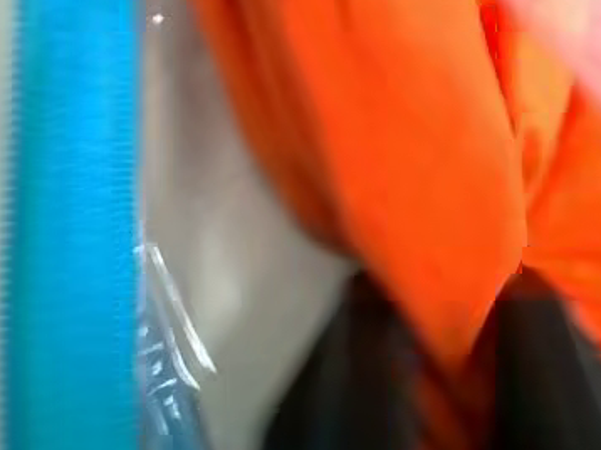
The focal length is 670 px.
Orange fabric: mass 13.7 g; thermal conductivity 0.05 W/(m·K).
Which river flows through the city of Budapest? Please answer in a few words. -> The Danube
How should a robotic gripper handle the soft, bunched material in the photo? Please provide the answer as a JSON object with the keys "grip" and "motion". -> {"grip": "pinch a fold gently but securely", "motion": "lift slowly to avoid snagging or dragging nearby items"}
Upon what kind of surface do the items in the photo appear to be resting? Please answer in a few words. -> A plain, greyish surface
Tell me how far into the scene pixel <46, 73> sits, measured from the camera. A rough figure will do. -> 81 millimetres
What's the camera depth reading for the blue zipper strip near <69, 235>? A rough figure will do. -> 78 millimetres
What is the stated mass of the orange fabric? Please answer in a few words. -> 13.7 g
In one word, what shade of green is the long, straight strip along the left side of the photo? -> Blue
